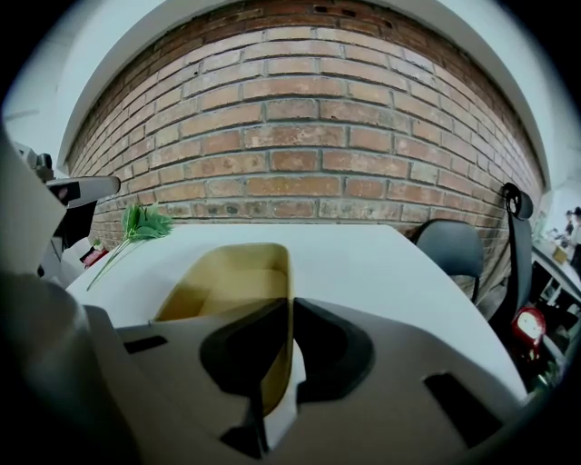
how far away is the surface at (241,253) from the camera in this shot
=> 0.168 meters
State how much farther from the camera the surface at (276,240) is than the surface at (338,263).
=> 0.071 meters
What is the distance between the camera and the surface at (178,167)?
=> 0.306 meters
